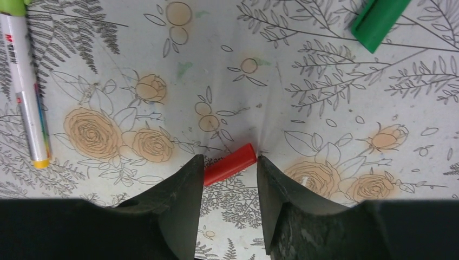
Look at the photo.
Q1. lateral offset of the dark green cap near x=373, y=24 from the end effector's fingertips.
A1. Compared with the fingertips, the dark green cap near x=373, y=24 sits off to the side by 6.2 centimeters to the right.

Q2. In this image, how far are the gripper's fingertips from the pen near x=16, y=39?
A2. Measured from the fingertips, the pen near x=16, y=39 is 13.1 centimeters away.

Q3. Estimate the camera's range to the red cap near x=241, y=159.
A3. The camera sees the red cap near x=241, y=159 at a depth of 14.6 centimeters.

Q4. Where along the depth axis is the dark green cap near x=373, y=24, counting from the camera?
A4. The scene depth at the dark green cap near x=373, y=24 is 10.0 centimeters.

